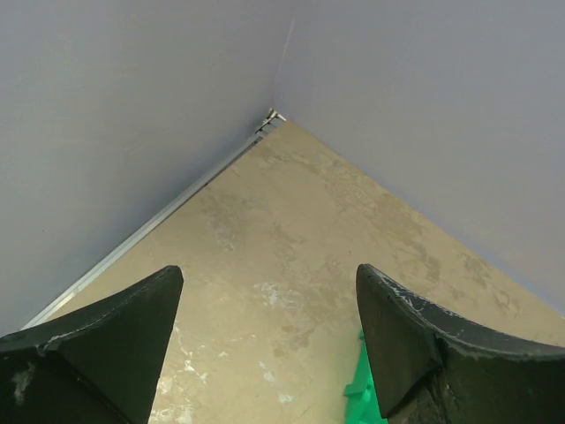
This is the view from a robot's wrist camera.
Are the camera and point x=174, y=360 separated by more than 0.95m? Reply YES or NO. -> NO
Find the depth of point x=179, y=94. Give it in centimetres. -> 46.1
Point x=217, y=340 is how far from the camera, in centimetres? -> 50.0
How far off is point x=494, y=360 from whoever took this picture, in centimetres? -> 5.4
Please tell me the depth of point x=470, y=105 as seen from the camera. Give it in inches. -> 21.1
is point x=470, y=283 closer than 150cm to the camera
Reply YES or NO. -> YES
